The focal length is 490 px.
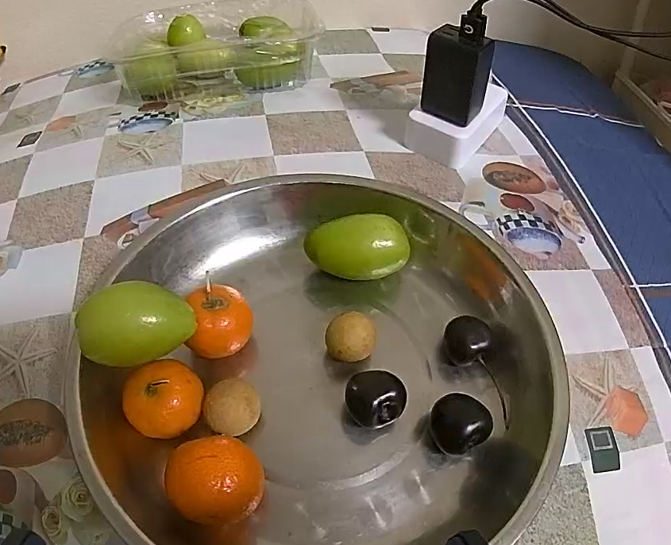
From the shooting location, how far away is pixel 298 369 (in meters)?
0.238

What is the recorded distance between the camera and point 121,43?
402 mm

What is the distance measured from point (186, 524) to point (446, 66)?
0.319m

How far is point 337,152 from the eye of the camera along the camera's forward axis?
1.177ft

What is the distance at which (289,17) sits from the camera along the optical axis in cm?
46.0

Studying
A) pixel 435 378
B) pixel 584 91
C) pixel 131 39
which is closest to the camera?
pixel 435 378

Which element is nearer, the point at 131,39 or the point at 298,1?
the point at 131,39

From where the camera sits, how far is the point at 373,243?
258mm

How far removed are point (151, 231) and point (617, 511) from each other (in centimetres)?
28.8

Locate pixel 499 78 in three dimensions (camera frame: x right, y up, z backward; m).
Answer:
(0.180, 0.215, -0.478)

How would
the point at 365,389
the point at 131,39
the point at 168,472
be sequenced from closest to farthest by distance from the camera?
the point at 168,472, the point at 365,389, the point at 131,39

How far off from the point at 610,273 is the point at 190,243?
0.274 m

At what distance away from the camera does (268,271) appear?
0.276 m

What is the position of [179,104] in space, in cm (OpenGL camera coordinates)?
(-12.8, 15.5, -40.1)

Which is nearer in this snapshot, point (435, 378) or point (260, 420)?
point (260, 420)

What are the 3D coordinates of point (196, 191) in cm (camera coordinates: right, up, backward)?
(-9.2, 5.8, -32.1)

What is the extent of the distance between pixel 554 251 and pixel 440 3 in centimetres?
37.6

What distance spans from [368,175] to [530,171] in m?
0.136

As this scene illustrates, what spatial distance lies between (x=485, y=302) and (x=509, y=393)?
5.3 cm

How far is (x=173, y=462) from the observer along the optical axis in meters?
0.172

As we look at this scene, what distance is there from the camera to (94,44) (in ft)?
1.566

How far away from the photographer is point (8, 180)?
0.337m

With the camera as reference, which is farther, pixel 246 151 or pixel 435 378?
pixel 246 151
